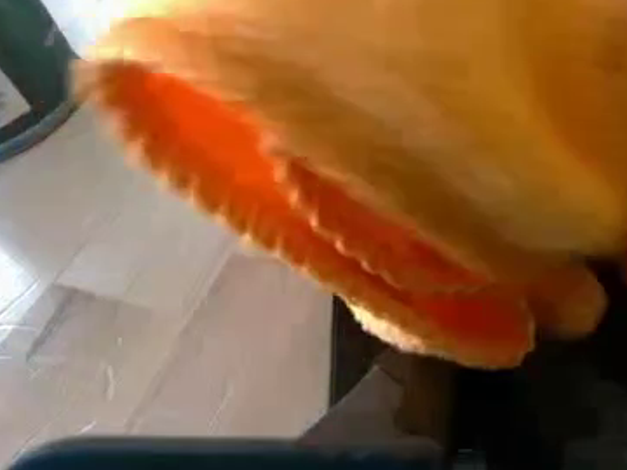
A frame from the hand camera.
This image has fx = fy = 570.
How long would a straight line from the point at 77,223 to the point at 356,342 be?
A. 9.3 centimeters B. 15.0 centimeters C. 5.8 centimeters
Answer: A.
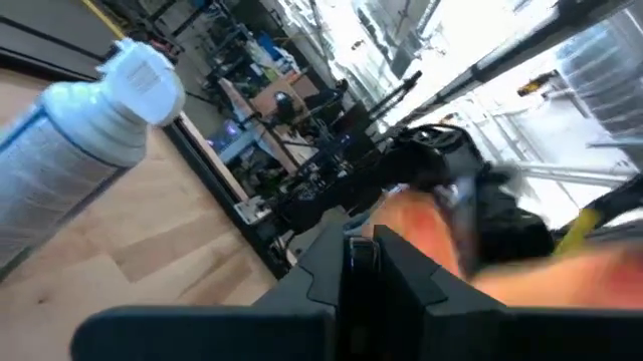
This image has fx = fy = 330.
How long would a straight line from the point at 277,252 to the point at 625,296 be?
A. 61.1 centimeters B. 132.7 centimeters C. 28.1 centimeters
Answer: A.
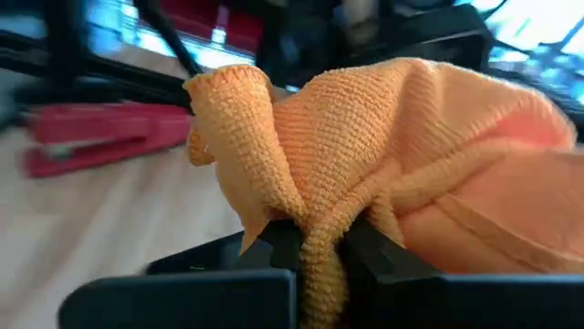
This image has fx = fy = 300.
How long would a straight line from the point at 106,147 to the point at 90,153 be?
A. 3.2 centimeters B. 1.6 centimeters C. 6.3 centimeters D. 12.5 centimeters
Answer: B.
